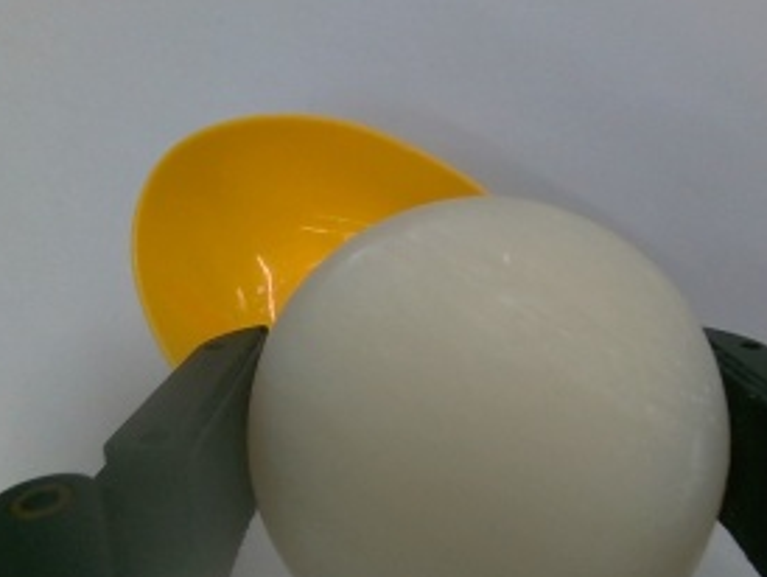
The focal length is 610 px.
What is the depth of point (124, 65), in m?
0.225
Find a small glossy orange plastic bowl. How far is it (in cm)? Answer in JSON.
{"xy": [272, 183], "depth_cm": 15.8}
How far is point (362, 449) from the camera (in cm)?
7.5
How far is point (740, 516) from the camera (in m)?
0.082
